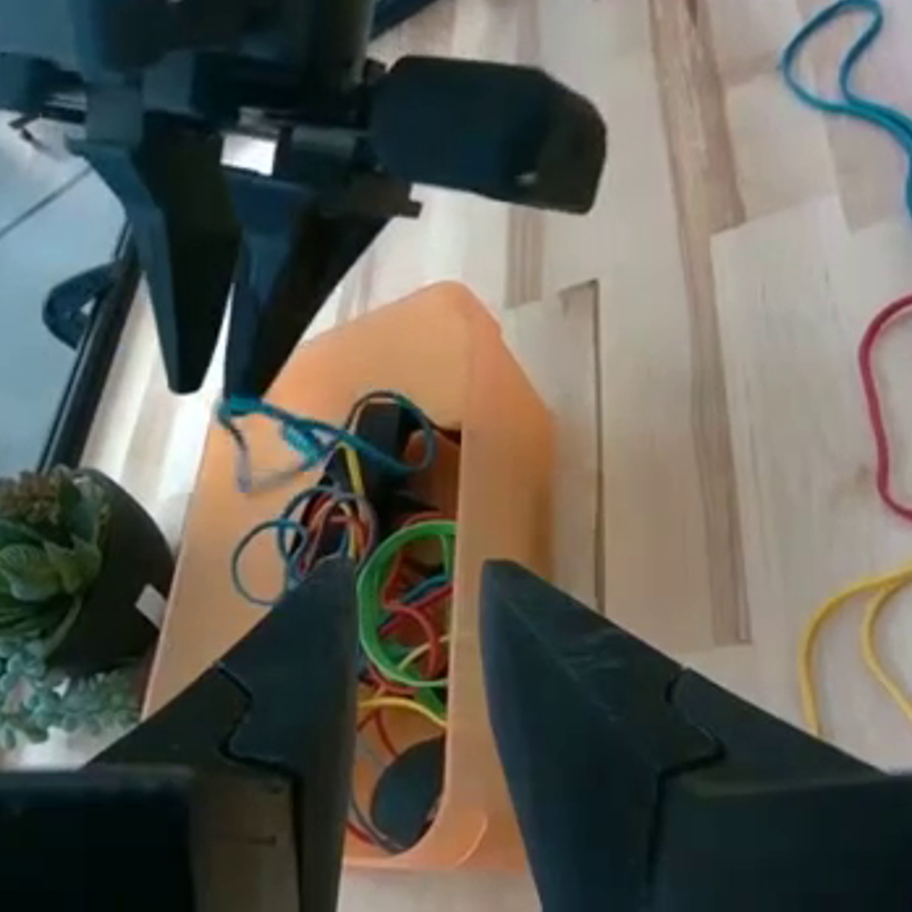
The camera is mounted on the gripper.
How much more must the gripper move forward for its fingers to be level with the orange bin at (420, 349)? The orange bin at (420, 349): 21.2 cm.
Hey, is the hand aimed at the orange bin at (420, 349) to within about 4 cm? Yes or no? Yes.
